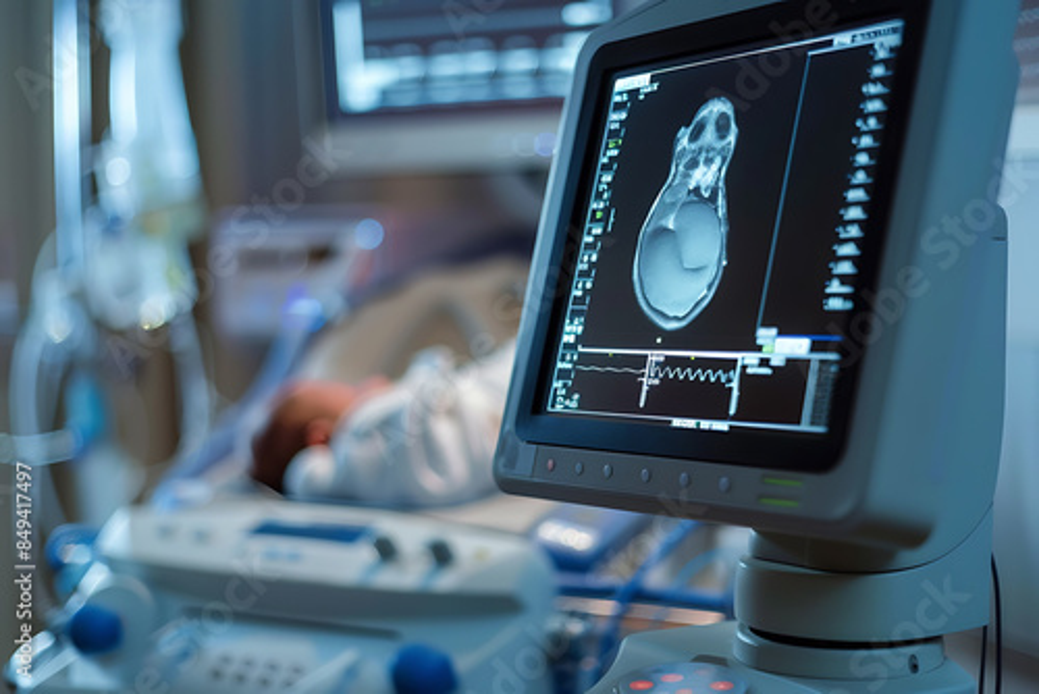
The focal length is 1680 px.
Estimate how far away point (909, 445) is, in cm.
127.3
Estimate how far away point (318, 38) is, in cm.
301.1
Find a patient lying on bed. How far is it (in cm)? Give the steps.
Pixel: (389, 433)
Edges: (252, 458), (499, 414)
Apparent size = √((499 - 252)² + (458 - 414)²) = 251 px
Physical size ≈ 33.0 cm
Depth = focal length · physical size / apparent size = 1680 · 33.0 / 251 = 220.9 cm
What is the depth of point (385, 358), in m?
2.653
